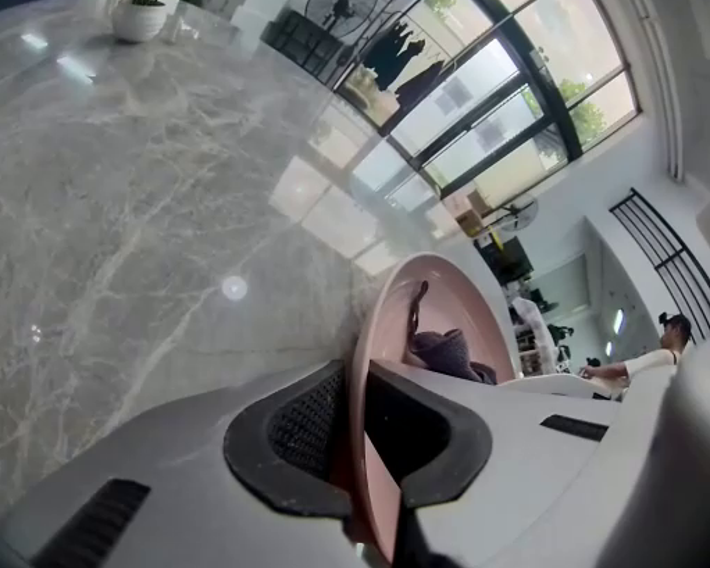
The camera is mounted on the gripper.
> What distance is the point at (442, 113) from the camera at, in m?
2.430 m.
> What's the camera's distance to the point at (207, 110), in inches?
4.3 in.
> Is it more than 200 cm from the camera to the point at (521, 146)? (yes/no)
Yes.
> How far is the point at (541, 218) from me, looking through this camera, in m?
3.184 m.
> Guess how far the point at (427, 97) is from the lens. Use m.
2.296 m.
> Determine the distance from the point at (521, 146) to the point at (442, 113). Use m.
1.491 m.
